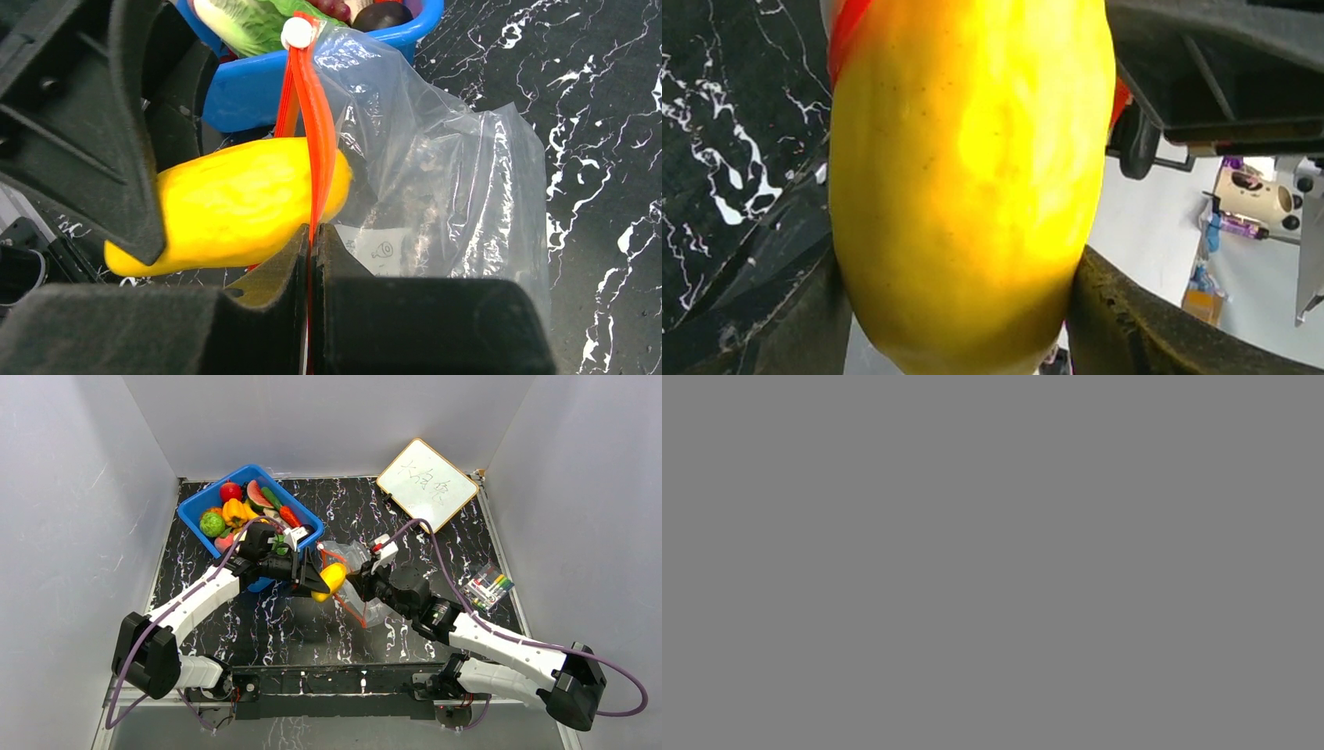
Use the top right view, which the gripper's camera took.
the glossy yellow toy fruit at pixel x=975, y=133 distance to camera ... 10 centimeters
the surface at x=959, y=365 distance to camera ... 12 centimeters
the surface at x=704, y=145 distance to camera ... 28 centimeters
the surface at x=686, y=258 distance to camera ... 29 centimeters
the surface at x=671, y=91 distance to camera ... 26 centimeters
